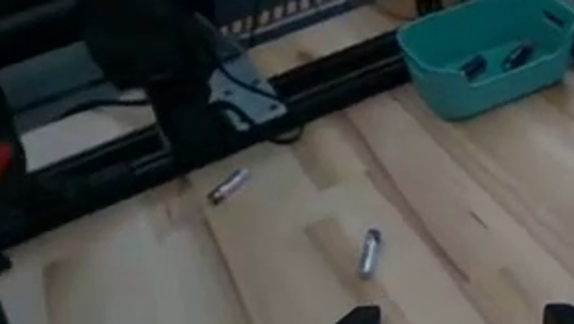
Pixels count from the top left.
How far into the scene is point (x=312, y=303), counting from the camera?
45 cm or so.
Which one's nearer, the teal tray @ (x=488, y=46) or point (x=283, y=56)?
The teal tray @ (x=488, y=46), it seems.
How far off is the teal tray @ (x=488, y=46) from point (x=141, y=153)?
approx 36 cm
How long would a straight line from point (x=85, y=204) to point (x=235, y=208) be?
Somewhere around 14 cm.
